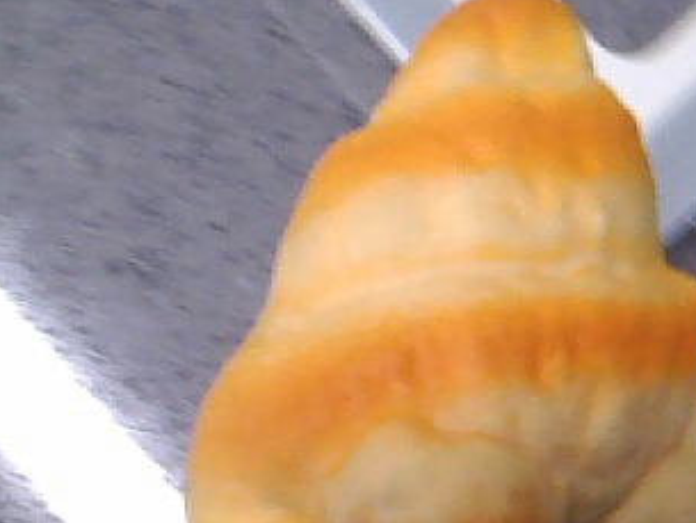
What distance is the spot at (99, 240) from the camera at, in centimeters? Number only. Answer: 28.9
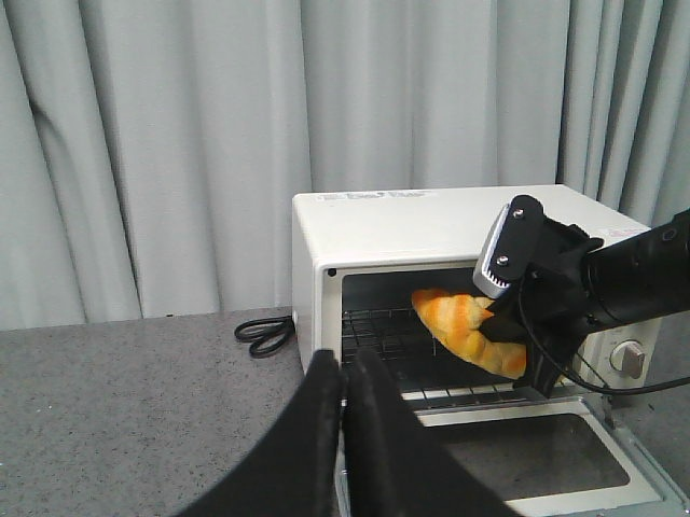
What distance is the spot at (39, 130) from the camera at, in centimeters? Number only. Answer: 64.6
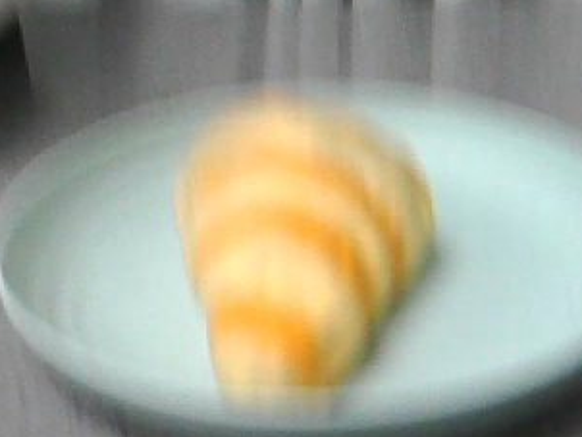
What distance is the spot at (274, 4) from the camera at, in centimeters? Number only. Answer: 64.6
